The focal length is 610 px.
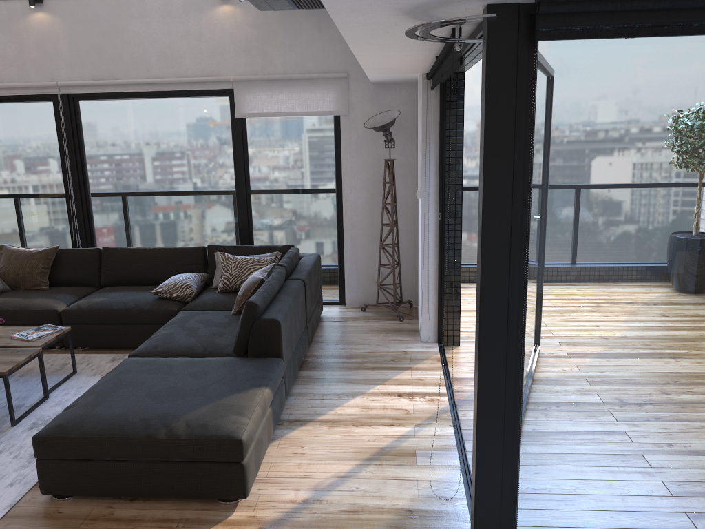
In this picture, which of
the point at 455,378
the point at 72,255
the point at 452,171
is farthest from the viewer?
the point at 72,255

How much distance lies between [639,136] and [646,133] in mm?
25

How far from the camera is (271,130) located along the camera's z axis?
5.65 metres

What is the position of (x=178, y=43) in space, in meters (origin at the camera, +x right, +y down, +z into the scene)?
(-1.55, -2.05, 5.44)

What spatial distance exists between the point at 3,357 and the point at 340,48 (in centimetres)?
360

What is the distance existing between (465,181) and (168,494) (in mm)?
40856

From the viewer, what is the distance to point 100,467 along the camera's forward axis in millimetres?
2814

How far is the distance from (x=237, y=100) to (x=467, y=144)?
3772cm

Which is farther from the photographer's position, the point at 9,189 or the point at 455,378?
the point at 9,189

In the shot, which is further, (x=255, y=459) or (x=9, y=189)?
(x=9, y=189)

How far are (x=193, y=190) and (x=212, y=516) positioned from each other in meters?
3.72

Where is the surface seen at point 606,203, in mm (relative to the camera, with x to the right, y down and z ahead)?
(853, -237, 2053)

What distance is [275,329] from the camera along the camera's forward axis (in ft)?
12.0

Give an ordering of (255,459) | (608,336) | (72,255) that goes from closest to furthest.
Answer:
(608,336) → (255,459) → (72,255)

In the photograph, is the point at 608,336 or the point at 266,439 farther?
the point at 266,439

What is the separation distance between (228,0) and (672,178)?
4447mm

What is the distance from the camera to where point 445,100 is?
443cm

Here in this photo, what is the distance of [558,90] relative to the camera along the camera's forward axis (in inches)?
78.0

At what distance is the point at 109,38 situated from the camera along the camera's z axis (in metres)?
5.47

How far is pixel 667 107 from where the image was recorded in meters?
1.97

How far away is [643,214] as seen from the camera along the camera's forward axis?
2053 mm

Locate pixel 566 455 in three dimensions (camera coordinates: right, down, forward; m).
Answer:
(0.80, 0.68, 2.28)

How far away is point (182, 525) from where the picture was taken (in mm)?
2689
